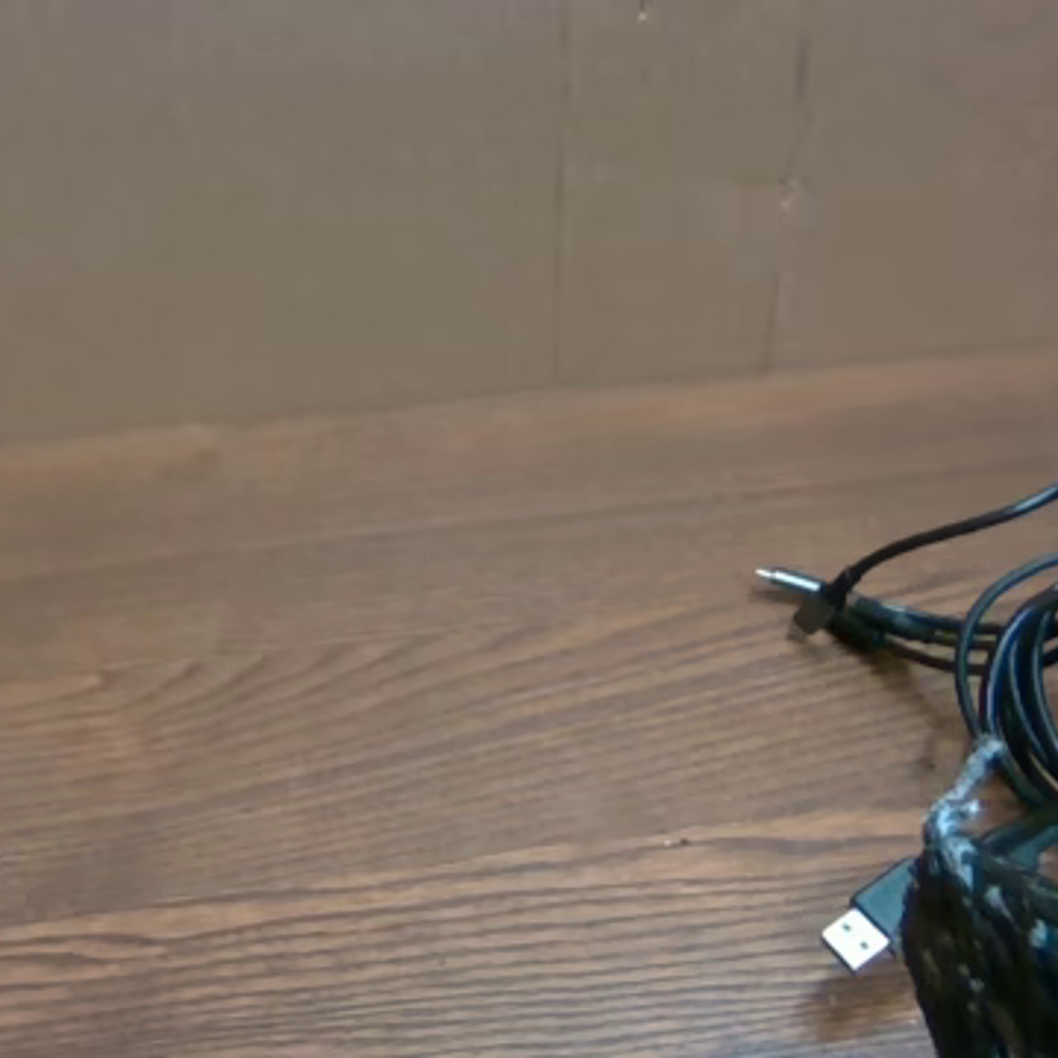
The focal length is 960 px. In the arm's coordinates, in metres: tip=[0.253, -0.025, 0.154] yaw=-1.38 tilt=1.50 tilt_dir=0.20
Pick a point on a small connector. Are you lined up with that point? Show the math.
Small connector: at (865, 936)
Going straight down, the gripper lands: below the image
Gap right in the image ≈ 0.100 m
Gap up in the image ≈ 0.092 m
Image right, in the arm's axes = (cos(yaw), sin(yaw)) = (cos(-1.38), sin(-1.38)) = (0.190, -0.982)
Image up, in the arm's axes = (-sin(yaw), cos(yaw)) = (0.982, 0.190)
Move = gap right × image right + gap up × image up = 0.100 × (0.190, -0.982) + 0.092 × (0.982, 0.190) = (0.109, -0.081) m
Target = tip + move = (0.253, -0.025) + (0.109, -0.081) = (0.362, -0.106) m
Length of the move = √(0.109² + (-0.081)²) = 0.136 m
Lined up (within 0.02 m)? 0.136 ≥ 0.02, so no
